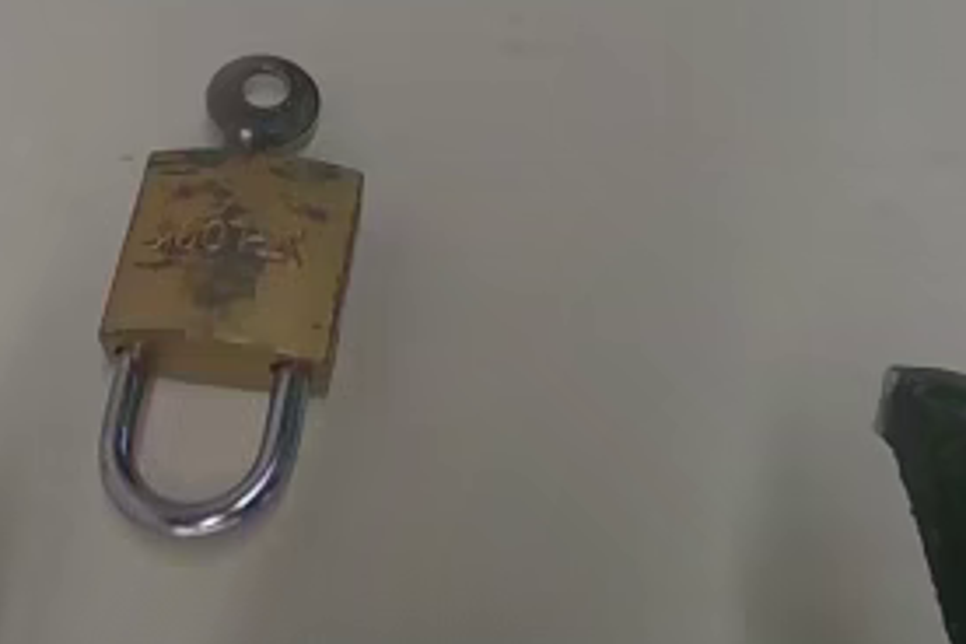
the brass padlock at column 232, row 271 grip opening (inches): 0.9
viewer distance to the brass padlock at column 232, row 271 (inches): 5.6
